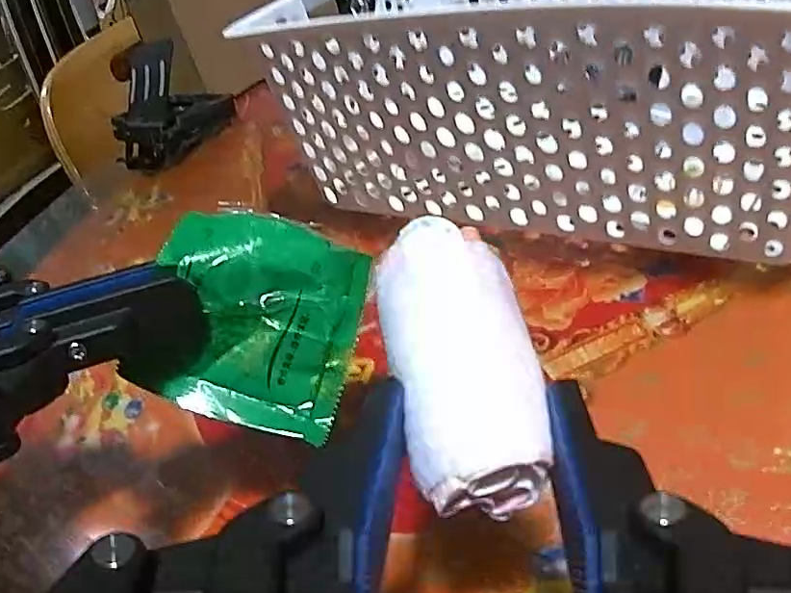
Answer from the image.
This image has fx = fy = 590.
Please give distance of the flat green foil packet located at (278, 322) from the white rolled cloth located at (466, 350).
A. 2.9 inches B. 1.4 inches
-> A.
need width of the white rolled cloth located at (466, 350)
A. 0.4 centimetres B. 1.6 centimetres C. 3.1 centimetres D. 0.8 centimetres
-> C.
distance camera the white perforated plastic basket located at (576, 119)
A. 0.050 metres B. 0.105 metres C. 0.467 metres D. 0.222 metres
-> D.
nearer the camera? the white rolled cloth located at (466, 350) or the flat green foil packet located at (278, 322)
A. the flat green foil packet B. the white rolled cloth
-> B.
